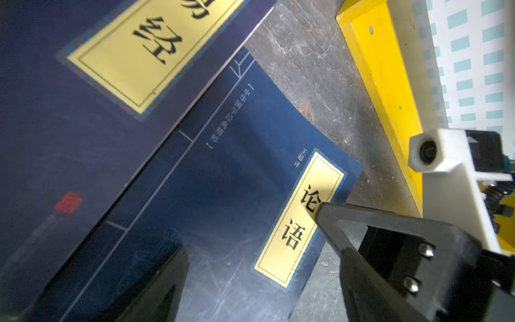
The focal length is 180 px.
depth from camera for the yellow label @ (320, 179)
Roughly is fine. Reply in plain English. -> The depth of the yellow label @ (320, 179) is 136 millimetres.
